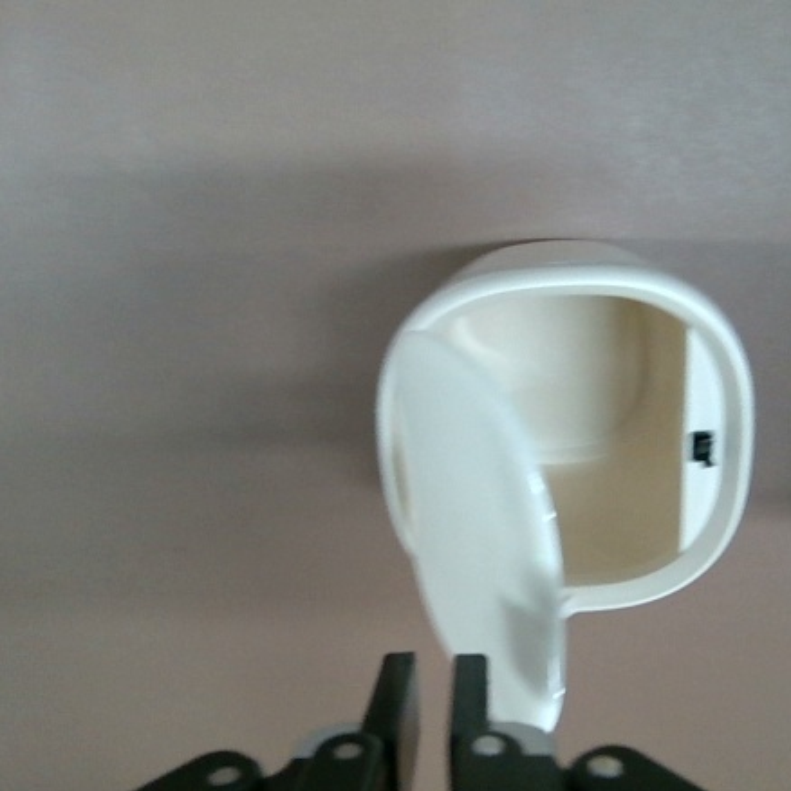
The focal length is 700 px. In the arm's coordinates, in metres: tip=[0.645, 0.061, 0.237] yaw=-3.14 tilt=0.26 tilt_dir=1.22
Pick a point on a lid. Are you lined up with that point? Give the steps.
Lid: at (474, 515)
Where the gripper would land: (465, 560)
Offset right in the image ≈ 0.002 m
Offset up in the image ≈ 0.014 m
Image right, in the arm's axes = (cos(yaw), sin(yaw)) = (cos(-3.14), sin(-3.14)) = (-1.000, -0.002)
Image up, in the arm's axes = (-sin(yaw), cos(yaw)) = (0.002, -1.000)
Move = offset right · image right + offset up · image up = 0.002 · (-1.000, -0.002) + 0.014 · (0.002, -1.000) = (-0.002, -0.014) m
New position = tip + move = (0.645, 0.061) + (-0.002, -0.014) = (0.643, 0.047) m
Length of the move = √((-0.002)² + (-0.014)²) = 0.014 m
Lined up (within 0.02 m)? 0.014 < 0.02, so yes
